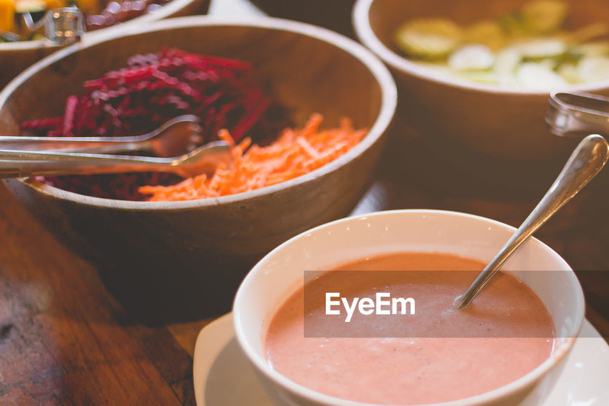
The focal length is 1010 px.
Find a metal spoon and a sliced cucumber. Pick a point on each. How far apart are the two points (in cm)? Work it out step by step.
Metal spoon: pixel (546, 206), depth ≈ 41.6 cm
Sliced cucumber: pixel (429, 38), depth ≈ 61.2 cm
Gap across the image ≈ 13.1 cm
Depth gap = 61.2 − 41.6 = 19.6 cm
Distance = √(gap across the image² + depth gap²) = √(13.1² + 19.6²) = 23.6 cm
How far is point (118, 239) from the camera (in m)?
0.432
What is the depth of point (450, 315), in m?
0.402
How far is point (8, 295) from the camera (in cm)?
48.6
